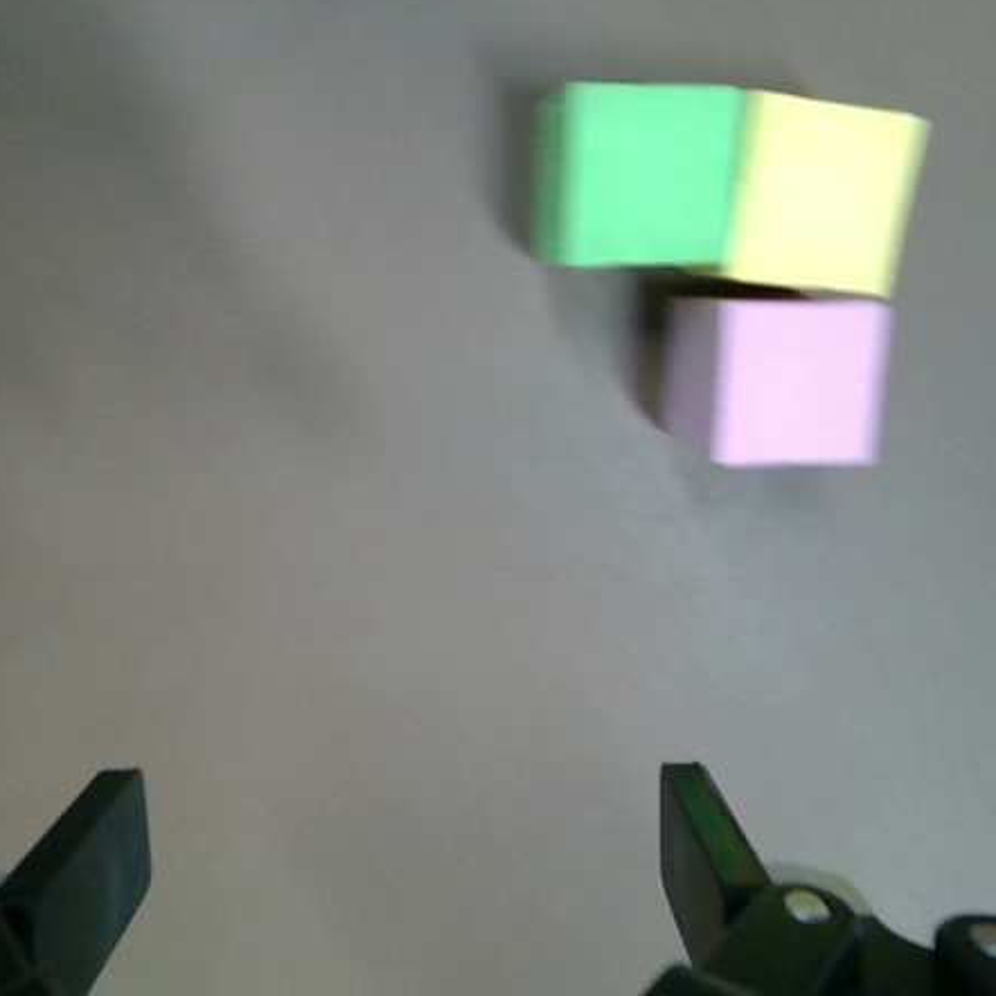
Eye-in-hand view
Poking the yellow block @ [830, 167] so it moves away from the image's vertical centre line: left or right side?
Answer: Left
In a mirror-image copy of this picture, where would the green block @ [634, 156] be relative to the yellow block @ [830, 167]: left or right?
Answer: Right
If the image is read out row by row starting from the top, is the green block @ [634, 156] reached after the pink block @ [776, 381]?
Answer: No
Discarding the one that sits higher in the picture, which of the pink block @ [776, 381] or the green block @ [634, 156] is kept?
Answer: The pink block
